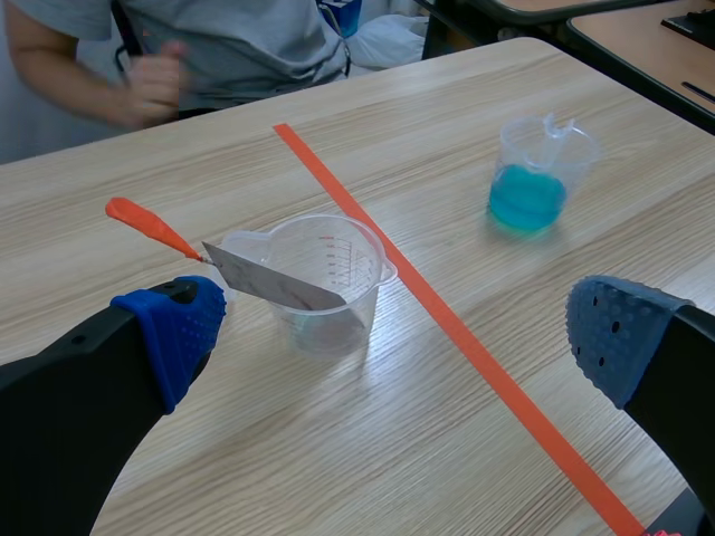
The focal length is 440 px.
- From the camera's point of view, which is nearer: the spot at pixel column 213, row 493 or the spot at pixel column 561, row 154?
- The spot at pixel column 213, row 493
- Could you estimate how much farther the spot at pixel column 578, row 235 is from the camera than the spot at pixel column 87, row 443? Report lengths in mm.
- 397 mm
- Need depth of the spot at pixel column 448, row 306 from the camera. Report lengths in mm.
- 400 mm
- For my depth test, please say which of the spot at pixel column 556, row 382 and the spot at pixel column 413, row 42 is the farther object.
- The spot at pixel column 413, row 42
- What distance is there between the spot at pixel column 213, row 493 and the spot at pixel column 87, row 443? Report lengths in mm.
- 254 mm
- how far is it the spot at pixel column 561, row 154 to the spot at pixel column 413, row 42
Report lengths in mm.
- 1927 mm
